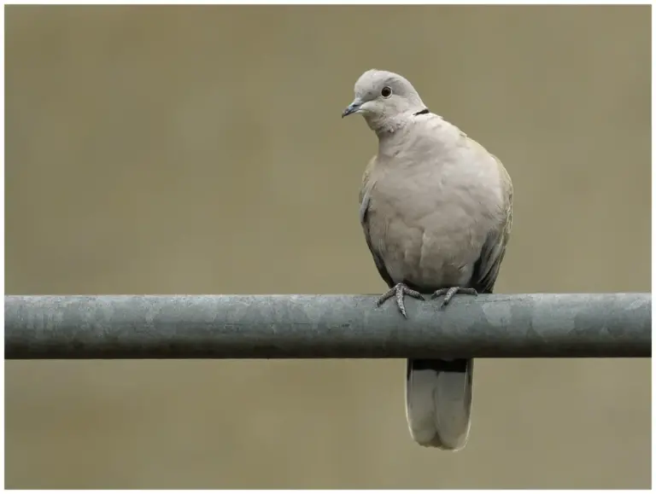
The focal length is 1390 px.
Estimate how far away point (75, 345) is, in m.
1.04
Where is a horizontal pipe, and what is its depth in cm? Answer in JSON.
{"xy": [332, 324], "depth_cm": 103.8}
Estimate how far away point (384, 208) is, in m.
1.25
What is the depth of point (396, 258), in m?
1.27
